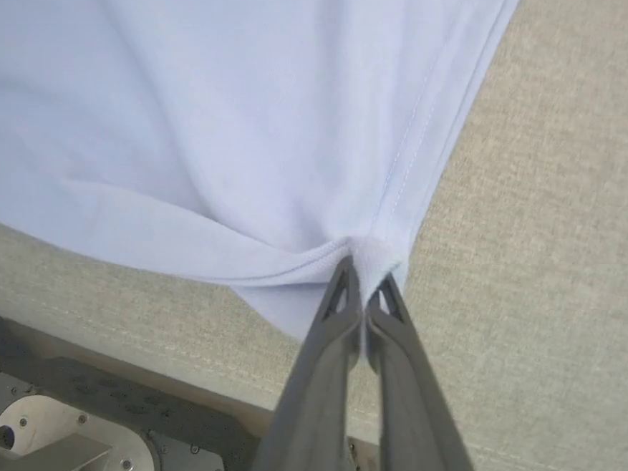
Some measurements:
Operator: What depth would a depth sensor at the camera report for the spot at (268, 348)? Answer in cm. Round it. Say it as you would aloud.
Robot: sixteen centimetres
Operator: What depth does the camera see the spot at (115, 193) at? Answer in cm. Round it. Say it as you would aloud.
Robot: fifteen centimetres
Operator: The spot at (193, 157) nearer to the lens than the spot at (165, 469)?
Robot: yes
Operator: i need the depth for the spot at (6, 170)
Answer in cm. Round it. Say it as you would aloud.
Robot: seventeen centimetres
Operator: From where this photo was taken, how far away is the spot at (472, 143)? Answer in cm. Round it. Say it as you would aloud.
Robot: fourteen centimetres
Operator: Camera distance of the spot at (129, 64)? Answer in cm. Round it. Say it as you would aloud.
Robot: sixteen centimetres
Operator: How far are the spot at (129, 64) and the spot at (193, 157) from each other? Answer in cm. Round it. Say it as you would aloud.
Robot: five centimetres
